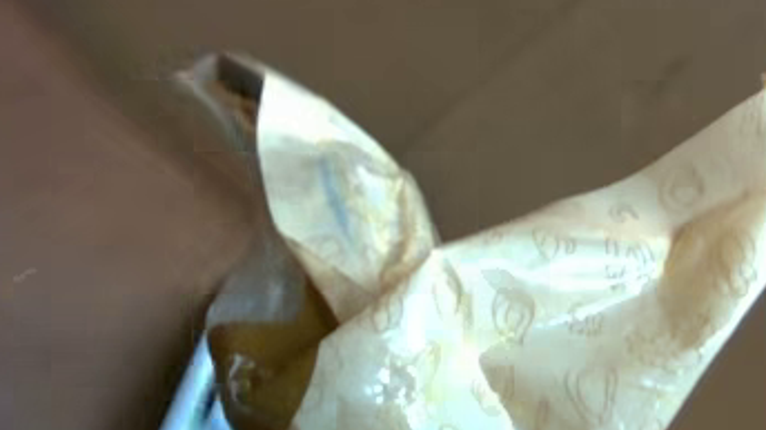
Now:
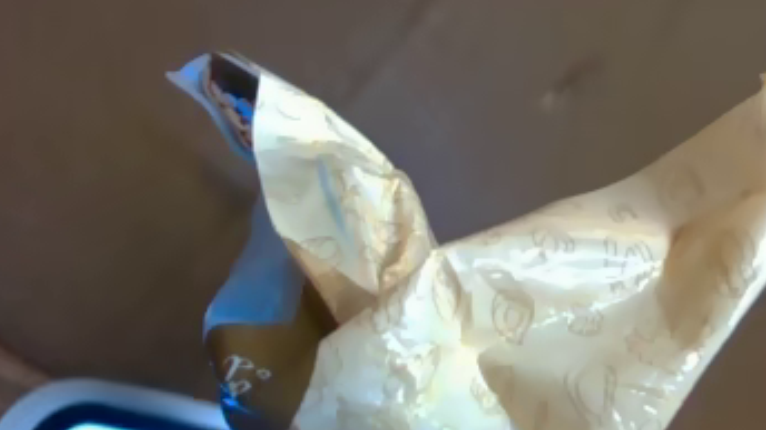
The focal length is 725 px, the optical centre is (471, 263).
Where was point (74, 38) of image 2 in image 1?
[336, 7]
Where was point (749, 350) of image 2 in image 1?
out of view
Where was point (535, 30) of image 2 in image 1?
[644, 39]
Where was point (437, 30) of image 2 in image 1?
[575, 31]
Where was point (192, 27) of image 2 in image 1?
[411, 9]
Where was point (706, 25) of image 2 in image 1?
out of view
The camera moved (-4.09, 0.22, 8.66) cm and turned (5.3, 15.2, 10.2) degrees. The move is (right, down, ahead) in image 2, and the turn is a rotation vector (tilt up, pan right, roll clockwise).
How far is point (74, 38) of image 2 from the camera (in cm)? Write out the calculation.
Same point in image 1: (336, 7)
Lens distortion: small
With the camera's turn undone = (336, 7) rotated by (-5.3, -15.2, -10.2) degrees = (87, 107)
Shift in y = 107 - 38 = 69 px
Pixels from centre = 107 - 263 = -156 px
Depth = (focal length * move down - pixels from centre * move ahead) / shift = (725 * 0.22 - (-156) * 8.66) / 69 = (159.5 - (-1350.96)) / 69 = 1510.46 / 69 = 21.9 cm
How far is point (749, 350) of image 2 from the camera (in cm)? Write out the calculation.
Same point in image 1: out of view, so can't triangulate
Depth by eye ≈ 25.2 cm
